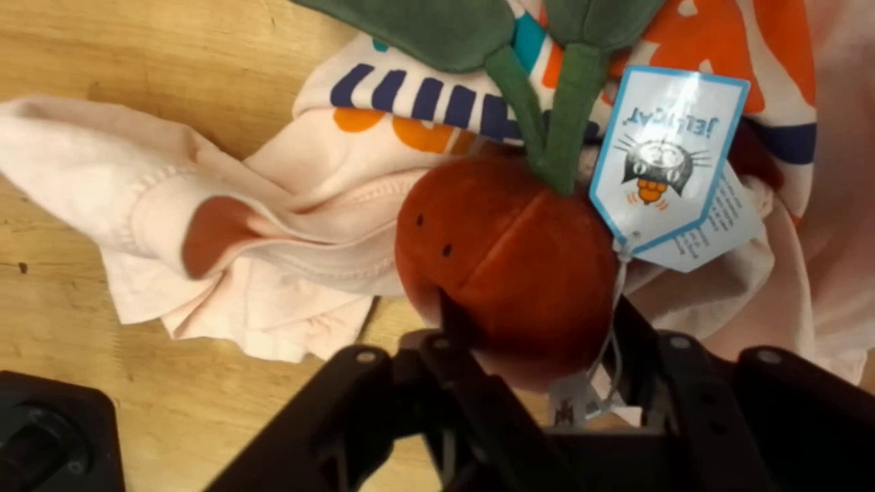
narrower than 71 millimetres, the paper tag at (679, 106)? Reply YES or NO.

YES

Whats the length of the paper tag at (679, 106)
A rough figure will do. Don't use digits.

Forty-nine millimetres

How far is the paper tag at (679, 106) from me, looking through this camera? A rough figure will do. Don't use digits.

One hundred twenty-eight millimetres

